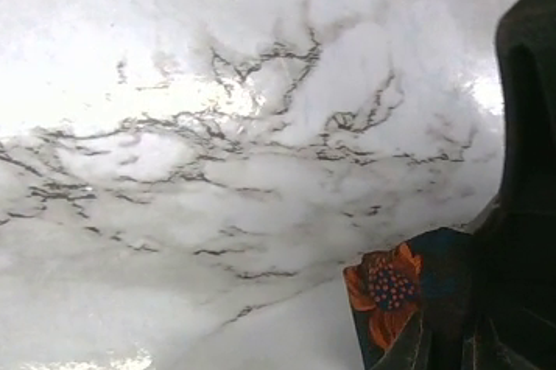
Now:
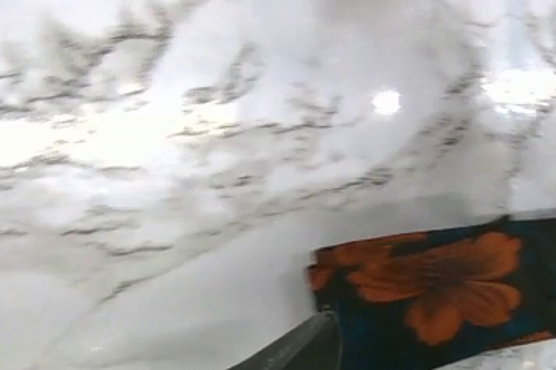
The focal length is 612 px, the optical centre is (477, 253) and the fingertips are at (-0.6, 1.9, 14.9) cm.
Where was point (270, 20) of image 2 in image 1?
[418, 48]
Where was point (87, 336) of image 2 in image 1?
[207, 359]
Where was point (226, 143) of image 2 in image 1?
[361, 171]
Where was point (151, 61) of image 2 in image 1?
[297, 82]
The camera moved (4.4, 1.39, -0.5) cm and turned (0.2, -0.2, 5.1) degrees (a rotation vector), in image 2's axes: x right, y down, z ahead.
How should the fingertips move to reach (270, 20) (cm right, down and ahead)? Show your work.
In image 1: (418, 48)
Lens distortion: small
Corrected for the turn = (418, 48) rotated by (-0.2, 0.2, -5.1) degrees = (402, 56)
Disparity in x = 402 - 270 = 132 px
Pixels from centre = 402 - 477 = -75 px
Depth = (focal length * move right - pixels from centre * move ahead) / disparity = (612 * 4.4 - (-75) * (-0.5)) / 132 = (2692.8 - 37.5) / 132 = 2655.3 / 132 = 20.1 cm
Right of the camera = (x - centre x) * depth / focal length = (270 - 477) * 20.1 / 612 = -6.8 cm
Down from the camera = (y - centre y) * depth / focal length = (20 - 253) * 20.1 / 612 = -7.7 cm
From the fingertips = (right, down, depth) - fingertips = (-6.8, -7.7, 20.1) - (-0.6, 1.9, 14.9) = (-6.2, -9.6, 5.2) cm
Between the fingers? no
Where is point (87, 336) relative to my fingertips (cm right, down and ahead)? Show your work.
In image 1: (207, 359)
Lens distortion: small
Corrected for the turn = (207, 359) rotated by (-0.2, 0.2, -5.1) degrees = (220, 385)
Disparity in x = 220 - 87 = 133 px
Pixels from centre = 220 - 477 = -257 px
Depth = (focal length * move right - pixels from centre * move ahead) / disparity = (612 * 4.4 - (-257) * (-0.5)) / 133 = (2692.8 - 128.5) / 133 = 2564.3 / 133 = 19.3 cm
Right of the camera ~ -12.5 cm
Down from the camera ~ 2.7 cm
From the fingertips = (right, down, depth) - fingertips = (-12.5, 2.7, 19.3) - (-0.6, 1.9, 14.9) = (-11.9, 0.8, 4.4) cm
Between the fingers? no
